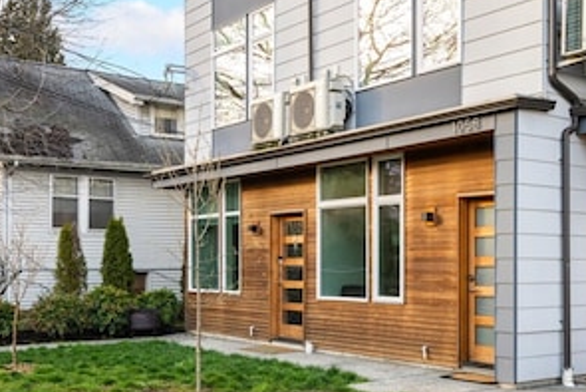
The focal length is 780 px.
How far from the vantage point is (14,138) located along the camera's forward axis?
1742 centimetres

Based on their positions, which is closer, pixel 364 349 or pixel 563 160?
pixel 563 160

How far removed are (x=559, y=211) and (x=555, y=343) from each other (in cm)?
136

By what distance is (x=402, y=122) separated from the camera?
9.00 m

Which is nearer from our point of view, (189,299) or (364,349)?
(364,349)

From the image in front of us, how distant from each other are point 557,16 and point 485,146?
150 centimetres

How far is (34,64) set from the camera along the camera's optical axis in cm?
2028

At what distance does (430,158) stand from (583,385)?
124 inches

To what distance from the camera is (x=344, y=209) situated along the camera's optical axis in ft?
34.9

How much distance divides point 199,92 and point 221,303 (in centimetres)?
367

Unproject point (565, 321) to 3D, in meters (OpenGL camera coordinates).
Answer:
(2.82, -1.30, -8.00)

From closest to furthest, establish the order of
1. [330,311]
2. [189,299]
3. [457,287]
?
1. [457,287]
2. [330,311]
3. [189,299]

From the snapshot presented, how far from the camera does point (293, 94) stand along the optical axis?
35.9ft

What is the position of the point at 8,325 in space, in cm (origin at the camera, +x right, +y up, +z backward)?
(-434, -198, -1181)

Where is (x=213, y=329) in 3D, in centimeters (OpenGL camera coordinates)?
(-135, -228, -1316)

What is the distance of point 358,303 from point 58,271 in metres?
7.65

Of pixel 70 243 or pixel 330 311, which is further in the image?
pixel 70 243

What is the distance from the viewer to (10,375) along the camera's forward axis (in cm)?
844

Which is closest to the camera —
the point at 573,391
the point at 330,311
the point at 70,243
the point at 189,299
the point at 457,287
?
the point at 573,391

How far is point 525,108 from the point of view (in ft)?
25.8

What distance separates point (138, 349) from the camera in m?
10.8

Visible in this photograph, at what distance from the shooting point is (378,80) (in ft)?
33.1

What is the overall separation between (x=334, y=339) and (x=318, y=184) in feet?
7.13
